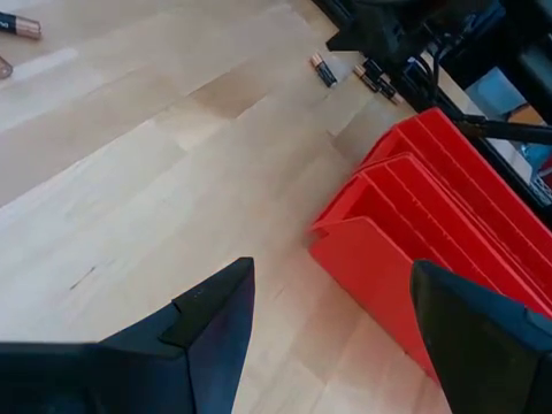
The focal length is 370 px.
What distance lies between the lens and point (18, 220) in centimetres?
26.8

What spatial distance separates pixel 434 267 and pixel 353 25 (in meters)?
0.380

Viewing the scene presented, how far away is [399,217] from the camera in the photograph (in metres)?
0.387

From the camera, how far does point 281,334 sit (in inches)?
12.78

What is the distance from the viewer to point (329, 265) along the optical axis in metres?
0.362

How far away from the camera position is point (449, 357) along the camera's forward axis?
0.268ft

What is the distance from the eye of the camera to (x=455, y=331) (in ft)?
0.256

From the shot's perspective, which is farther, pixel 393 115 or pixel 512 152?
pixel 512 152

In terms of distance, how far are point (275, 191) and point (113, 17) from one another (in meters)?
0.239

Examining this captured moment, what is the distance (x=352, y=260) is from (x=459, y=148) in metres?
0.203

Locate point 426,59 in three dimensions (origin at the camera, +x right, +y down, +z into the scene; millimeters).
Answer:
(263, -258, 641)

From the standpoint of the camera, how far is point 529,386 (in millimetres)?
57

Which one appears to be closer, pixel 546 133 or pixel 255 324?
pixel 255 324

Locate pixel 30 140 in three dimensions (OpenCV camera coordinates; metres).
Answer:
(-0.190, -0.051, 0.294)

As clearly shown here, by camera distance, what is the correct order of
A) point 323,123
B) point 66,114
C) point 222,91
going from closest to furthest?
point 66,114
point 222,91
point 323,123

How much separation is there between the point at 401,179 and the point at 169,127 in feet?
0.756

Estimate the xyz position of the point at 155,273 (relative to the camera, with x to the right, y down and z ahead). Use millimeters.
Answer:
(-95, 52, 297)

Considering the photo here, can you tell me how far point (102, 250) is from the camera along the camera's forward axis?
0.937 feet

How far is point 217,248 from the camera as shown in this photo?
0.330m

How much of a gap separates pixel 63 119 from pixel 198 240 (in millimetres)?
150

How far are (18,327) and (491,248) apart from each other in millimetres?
392

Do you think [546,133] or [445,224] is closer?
[445,224]

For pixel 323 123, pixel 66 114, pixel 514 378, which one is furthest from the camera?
pixel 323 123
